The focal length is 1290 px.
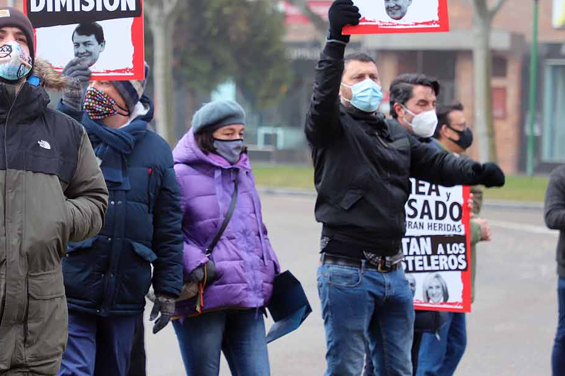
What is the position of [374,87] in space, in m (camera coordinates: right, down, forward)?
(0.40, -0.44, 5.66)

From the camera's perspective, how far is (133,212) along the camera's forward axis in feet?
17.8

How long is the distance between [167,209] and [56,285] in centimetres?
129

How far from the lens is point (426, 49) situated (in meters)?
39.1

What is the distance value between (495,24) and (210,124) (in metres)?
33.9

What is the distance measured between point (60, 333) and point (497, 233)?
15.6 m

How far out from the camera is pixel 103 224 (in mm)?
5206

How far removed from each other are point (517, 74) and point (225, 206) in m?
33.5

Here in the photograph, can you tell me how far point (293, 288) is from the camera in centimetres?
581

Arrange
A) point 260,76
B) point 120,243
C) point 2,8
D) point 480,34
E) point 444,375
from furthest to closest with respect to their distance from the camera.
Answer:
point 260,76, point 480,34, point 444,375, point 120,243, point 2,8

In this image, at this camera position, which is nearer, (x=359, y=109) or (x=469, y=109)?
(x=359, y=109)

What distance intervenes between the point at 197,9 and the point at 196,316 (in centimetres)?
3343

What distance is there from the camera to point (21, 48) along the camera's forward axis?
430 centimetres

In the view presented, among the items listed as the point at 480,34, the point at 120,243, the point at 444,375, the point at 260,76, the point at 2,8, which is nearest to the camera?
the point at 2,8

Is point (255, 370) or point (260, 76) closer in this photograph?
point (255, 370)

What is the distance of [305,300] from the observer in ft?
19.4

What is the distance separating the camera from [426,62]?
39.3 m

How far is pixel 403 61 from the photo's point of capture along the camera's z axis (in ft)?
129

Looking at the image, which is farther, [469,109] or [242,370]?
[469,109]

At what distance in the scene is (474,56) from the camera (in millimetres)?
36549

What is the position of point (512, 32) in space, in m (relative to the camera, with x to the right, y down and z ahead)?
(6.75, -4.58, 37.95)

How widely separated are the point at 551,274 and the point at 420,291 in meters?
8.42

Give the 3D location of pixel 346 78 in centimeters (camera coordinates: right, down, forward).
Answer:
(28, -49, 574)
